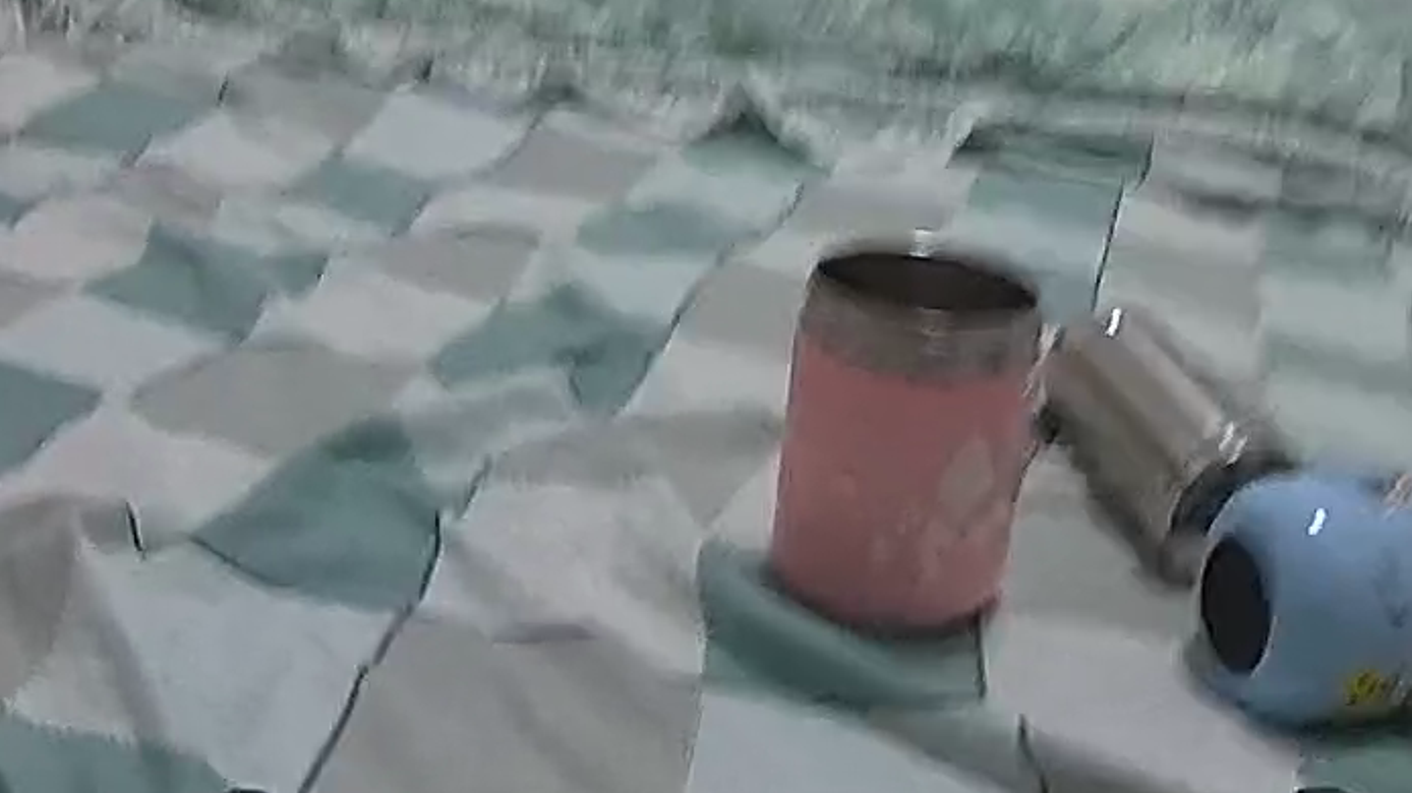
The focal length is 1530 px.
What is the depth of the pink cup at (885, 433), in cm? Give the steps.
True span ≈ 7.8 cm
Endpoints: (789, 421), (1031, 452)
Span in pixels = √((1031 − 789)² + (452 − 421)²) = 244 px
Depth = focal length × true span / span in pixels = 1530 × 7.8 / 244 = 48.9 cm
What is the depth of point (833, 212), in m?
0.926
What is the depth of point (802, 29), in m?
1.168
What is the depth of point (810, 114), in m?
1.080
